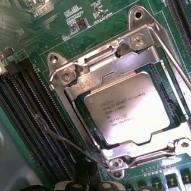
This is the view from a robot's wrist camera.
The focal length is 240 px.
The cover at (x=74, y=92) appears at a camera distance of 15 centimetres.
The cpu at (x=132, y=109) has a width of 4 centimetres.
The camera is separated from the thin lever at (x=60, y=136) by 17 centimetres.
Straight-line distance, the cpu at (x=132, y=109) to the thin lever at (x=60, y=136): 6 centimetres.
